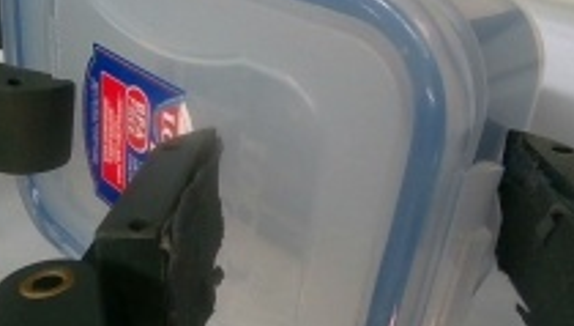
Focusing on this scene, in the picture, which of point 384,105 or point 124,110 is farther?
point 124,110

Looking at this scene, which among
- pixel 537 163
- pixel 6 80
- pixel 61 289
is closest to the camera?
pixel 61 289

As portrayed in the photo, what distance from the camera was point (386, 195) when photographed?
82 mm

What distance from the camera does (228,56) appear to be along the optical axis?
0.313 ft

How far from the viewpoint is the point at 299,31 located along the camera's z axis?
8.6 cm

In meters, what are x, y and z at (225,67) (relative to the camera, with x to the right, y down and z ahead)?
(-0.010, -0.016, 0.096)

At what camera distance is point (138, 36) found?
0.115 meters

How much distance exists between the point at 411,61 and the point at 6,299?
2.18 inches

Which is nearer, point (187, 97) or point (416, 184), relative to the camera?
point (416, 184)

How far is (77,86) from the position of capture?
142 millimetres

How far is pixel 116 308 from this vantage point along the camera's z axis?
0.237ft

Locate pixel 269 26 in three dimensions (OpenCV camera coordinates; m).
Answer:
(-0.003, -0.020, 0.089)

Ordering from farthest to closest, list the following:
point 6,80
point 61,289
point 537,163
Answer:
point 6,80, point 537,163, point 61,289

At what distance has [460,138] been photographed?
0.255 feet

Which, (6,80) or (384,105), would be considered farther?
(6,80)

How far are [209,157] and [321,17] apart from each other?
0.092 feet

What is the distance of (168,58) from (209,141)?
0.021 m

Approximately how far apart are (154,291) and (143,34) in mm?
59

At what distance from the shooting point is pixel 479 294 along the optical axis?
0.161 meters

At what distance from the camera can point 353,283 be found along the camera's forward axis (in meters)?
0.088

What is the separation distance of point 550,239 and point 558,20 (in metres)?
0.129

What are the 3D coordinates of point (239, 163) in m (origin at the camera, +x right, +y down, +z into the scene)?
(-0.008, 0.000, 0.098)

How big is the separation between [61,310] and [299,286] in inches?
1.64
